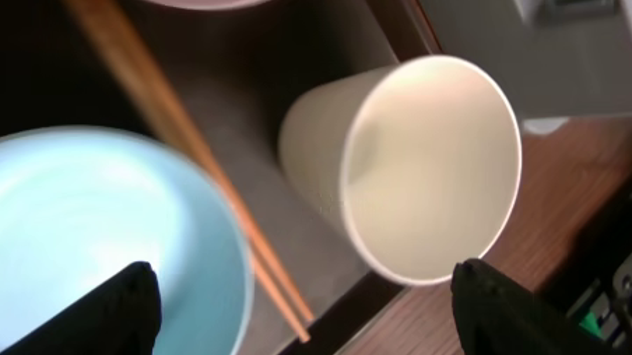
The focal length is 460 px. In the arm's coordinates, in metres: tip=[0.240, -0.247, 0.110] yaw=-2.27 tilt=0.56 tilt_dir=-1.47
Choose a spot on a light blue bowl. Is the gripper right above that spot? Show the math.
Light blue bowl: pixel (58, 204)
Where the gripper would land: (206, 193)
Error right in the picture ~ -0.055 m
Error up in the picture ~ -0.006 m
Picture right, in the arm's axes = (cos(yaw), sin(yaw)) = (cos(-2.27), sin(-2.27)) = (-0.644, -0.765)
Picture up, in the arm's axes = (-sin(yaw), cos(yaw)) = (0.765, -0.644)
Move = error right * picture right + error up * picture up = -0.055 * (-0.644, -0.765) + (-0.006) * (0.765, -0.644) = (0.031, 0.046) m
Target = tip + move = (0.240, -0.247) + (0.031, 0.046) = (0.271, -0.201) m
Length of the move = sqrt(0.031**2 + 0.046**2) = 0.055 m
Lined up (within 0.02 m)? 0.055 >= 0.02, so no
